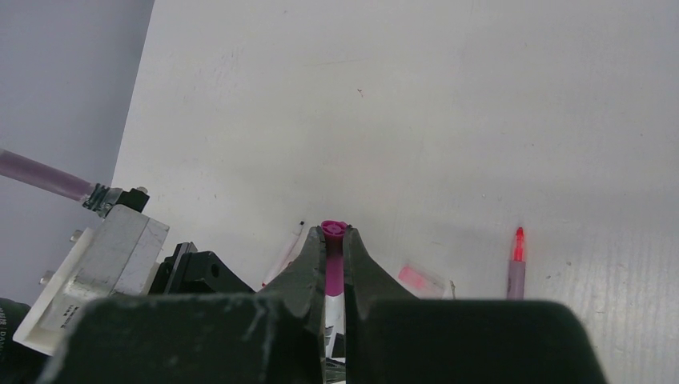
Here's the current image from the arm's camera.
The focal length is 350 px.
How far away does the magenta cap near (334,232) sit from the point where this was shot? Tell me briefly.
Approximately 13.6 cm.
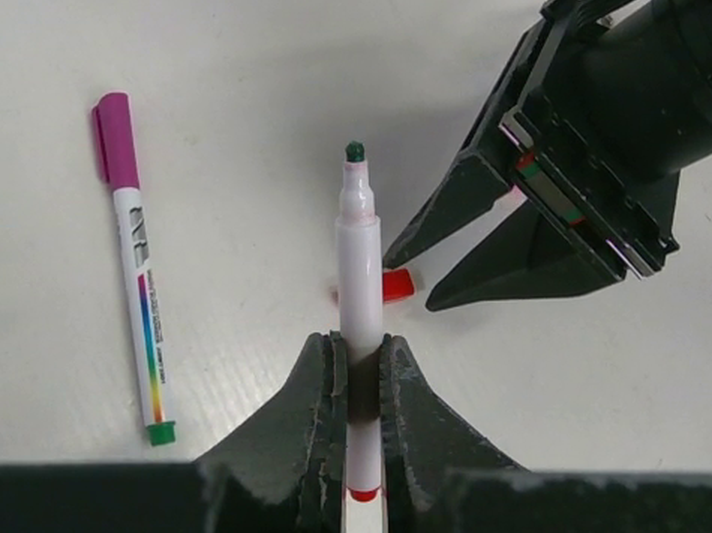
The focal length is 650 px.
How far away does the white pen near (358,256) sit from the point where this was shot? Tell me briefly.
Approximately 12.7 cm.
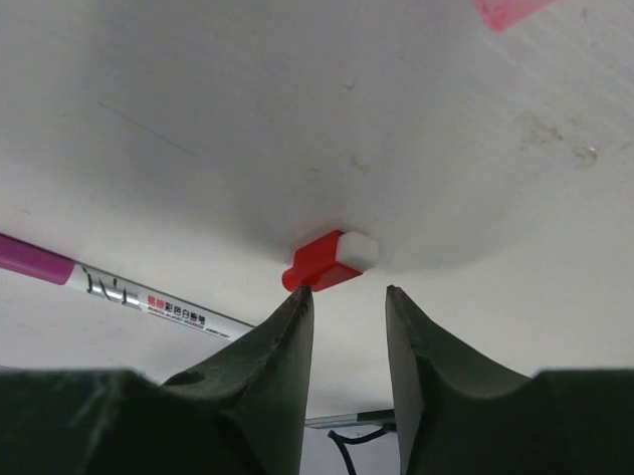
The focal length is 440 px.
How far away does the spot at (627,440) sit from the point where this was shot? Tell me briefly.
Approximately 2.9 cm.
